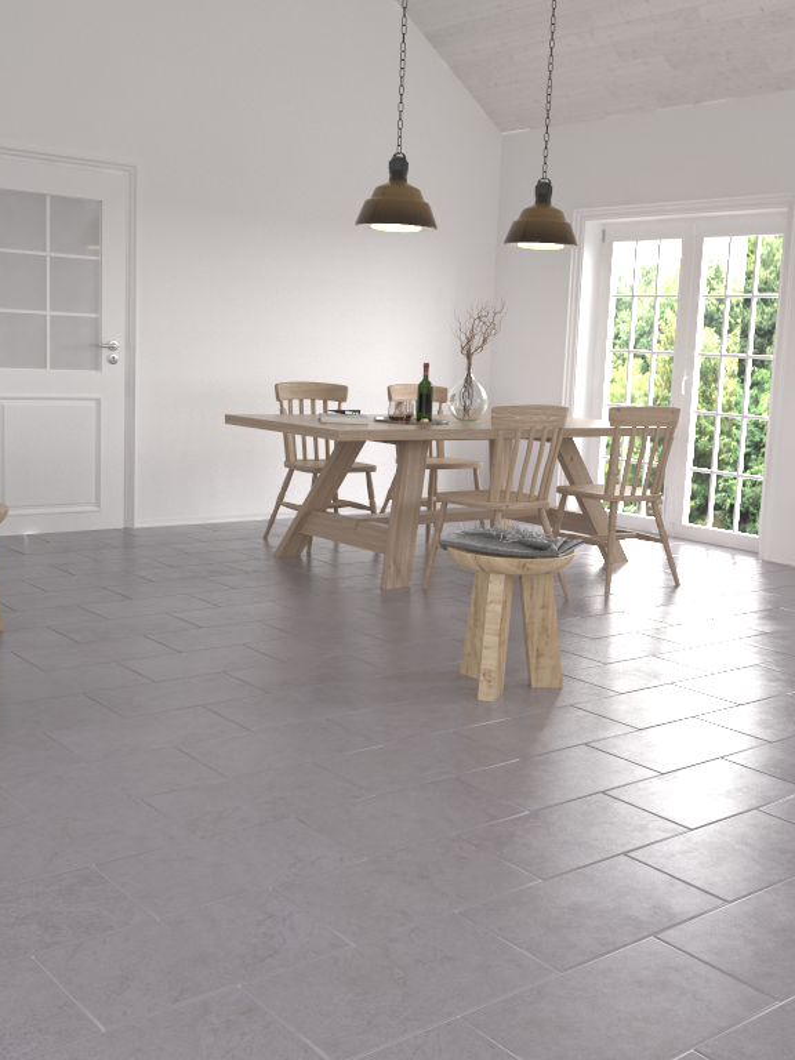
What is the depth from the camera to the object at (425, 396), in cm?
629.1
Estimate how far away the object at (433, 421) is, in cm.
627.5
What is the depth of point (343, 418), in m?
5.999
